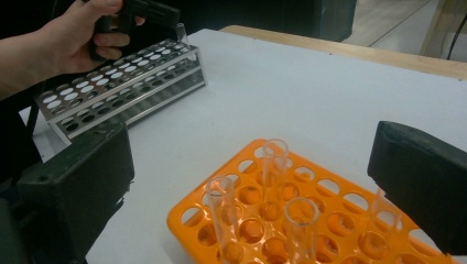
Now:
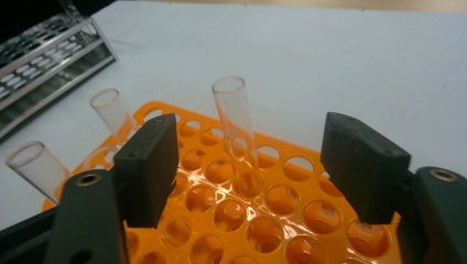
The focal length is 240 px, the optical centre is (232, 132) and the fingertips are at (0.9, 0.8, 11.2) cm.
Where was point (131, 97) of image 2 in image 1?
[222, 124]
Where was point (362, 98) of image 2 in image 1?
out of view
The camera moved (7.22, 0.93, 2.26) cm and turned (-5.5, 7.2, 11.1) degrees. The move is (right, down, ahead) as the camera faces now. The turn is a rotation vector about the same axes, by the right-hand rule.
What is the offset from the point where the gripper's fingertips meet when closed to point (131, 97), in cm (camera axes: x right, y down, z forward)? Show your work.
In image 1: (222, 124)
Lens distortion: small
With the camera's turn undone = (222, 124) rotated by (5.5, -7.2, -11.1) degrees = (188, 106)
Disparity in x = 188 − 131 = 57 px
Pixels from centre = 188 − 232 = -44 px
Depth = (focal length × move right − pixels from centre × move ahead) ÷ disparity = (240 × 7.22 − (-44) × 2.26) ÷ 57 = (1732.8 − (-99.44)) ÷ 57 = 1832.24 ÷ 57 = 32.1 cm
Right of the camera = (x − centre x) × depth ÷ focal length = (131 − 232) × 32.1 ÷ 240 = -13.5 cm
Down from the camera = (y − centre y) × depth ÷ focal length = (97 − 132) × 32.1 ÷ 240 = -4.7 cm
Offset = (right, down, depth) − fingertips = (-13.5, -4.7, 32.1) − (0.9, 0.8, 11.2) = (-14.4, -5.5, 20.9) cm
Is that point where the fingertips would close? no
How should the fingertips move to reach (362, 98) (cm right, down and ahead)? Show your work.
In image 1: out of view, so can't triangulate
Depth ≈ 23.6 cm
Right of the camera = (x − centre x) × depth ÷ focal length = (362 − 232) × 23.6 ÷ 240 = 12.8 cm
Down from the camera = (y − centre y) × depth ÷ focal length = (98 − 132) × 23.6 ÷ 240 = -3.3 cm
Offset = (right, down, depth) − fingertips = (12.8, -3.3, 23.6) − (0.9, 0.8, 11.2) = (11.9, -4.1, 12.4) cm
Is that point where the fingertips would close? no
